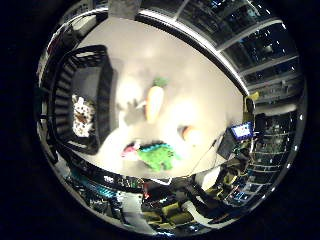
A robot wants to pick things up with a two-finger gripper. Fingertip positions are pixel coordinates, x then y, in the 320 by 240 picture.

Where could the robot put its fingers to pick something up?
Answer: [[143, 100], [161, 108]]

